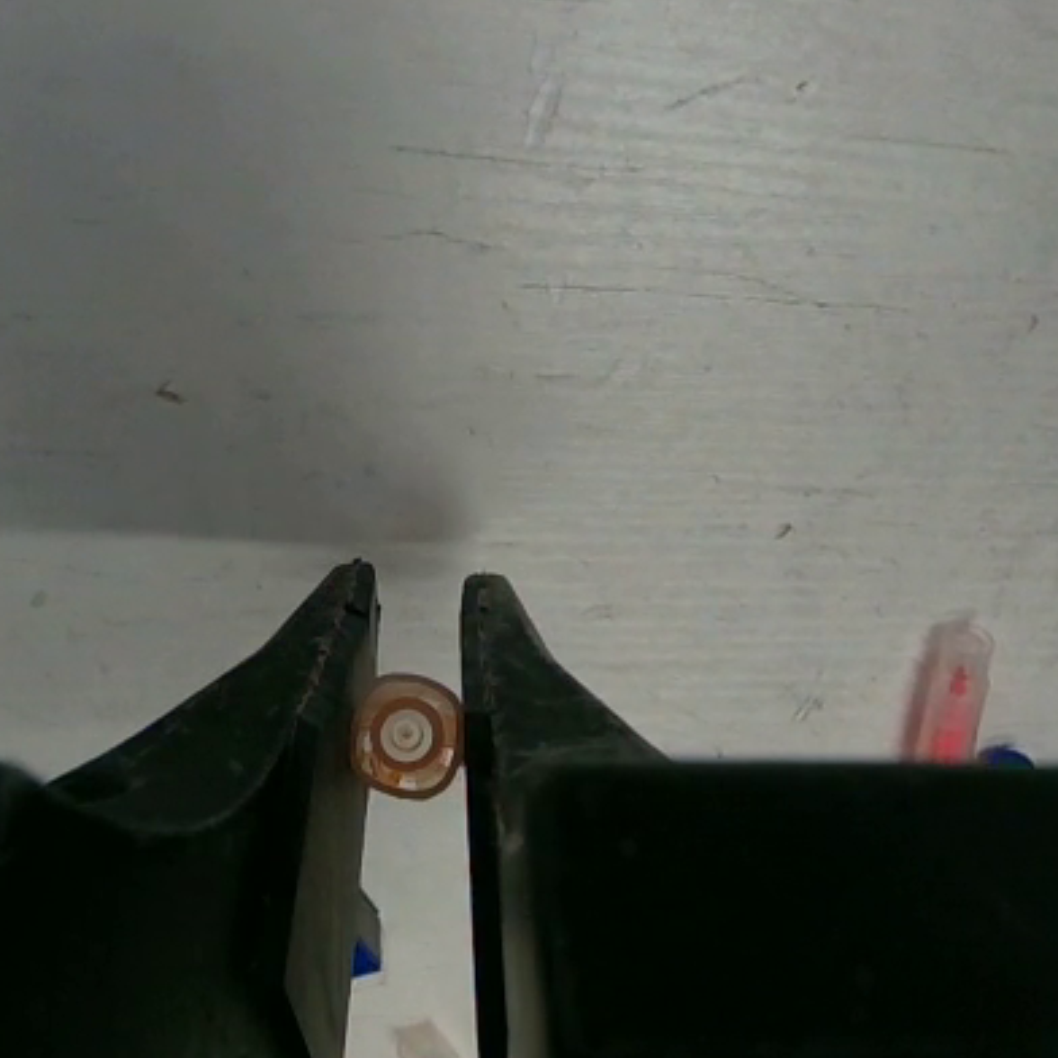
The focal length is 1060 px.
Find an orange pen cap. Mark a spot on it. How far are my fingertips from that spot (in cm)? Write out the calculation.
Where the fingertips would meet: pixel (422, 597), depth ≈ 14.9 cm
Orange pen cap: pixel (414, 740), depth ≈ 11.9 cm
Forward = object depth - fingertip depth = 11.9 - 14.9 = -3.0 cm
Right of the fingertips ≈ 0.0 cm
Down from the fingertips ≈ 1.3 cm
Straight-line distance = √(forward² + right² + down²) = √((-3.0)² + 0.0² + 1.3²) = 3.3 cm
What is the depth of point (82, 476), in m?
0.147
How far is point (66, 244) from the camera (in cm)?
12.7
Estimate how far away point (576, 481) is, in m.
0.156
